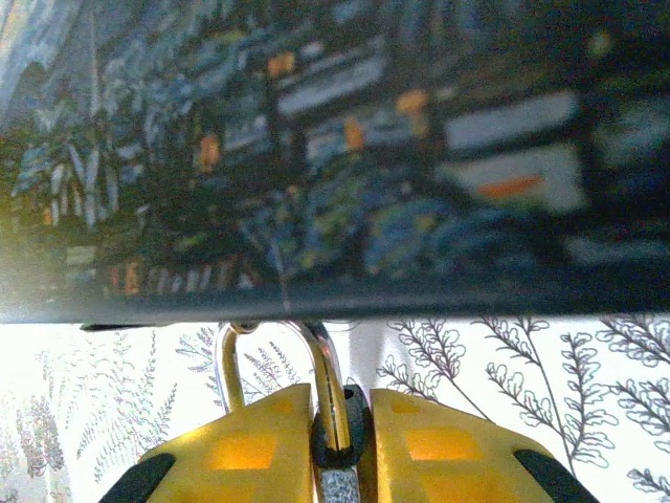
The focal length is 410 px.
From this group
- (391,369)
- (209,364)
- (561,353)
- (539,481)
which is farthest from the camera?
(209,364)

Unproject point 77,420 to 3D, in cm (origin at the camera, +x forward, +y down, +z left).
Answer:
(21.9, 9.2, 14.1)

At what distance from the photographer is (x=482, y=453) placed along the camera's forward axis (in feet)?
0.209

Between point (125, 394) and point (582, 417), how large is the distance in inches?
7.39

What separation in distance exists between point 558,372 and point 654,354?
1.7cm

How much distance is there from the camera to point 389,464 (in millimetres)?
61

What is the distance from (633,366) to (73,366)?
252mm

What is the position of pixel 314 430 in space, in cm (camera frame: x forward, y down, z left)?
(7.9, 3.5, 0.5)

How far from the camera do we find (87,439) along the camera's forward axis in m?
0.212

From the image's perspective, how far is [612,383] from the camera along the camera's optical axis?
0.262ft

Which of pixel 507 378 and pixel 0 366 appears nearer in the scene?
pixel 507 378

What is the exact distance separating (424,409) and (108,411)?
18.5 centimetres

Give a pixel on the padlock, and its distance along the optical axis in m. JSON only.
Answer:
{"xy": [322, 367], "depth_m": 0.081}

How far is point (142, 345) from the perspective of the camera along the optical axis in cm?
18.1

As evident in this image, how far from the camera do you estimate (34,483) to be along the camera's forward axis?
10.00 inches

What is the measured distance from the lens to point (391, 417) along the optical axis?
0.244ft

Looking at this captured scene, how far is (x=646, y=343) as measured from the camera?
77 millimetres

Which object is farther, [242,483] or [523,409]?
[523,409]
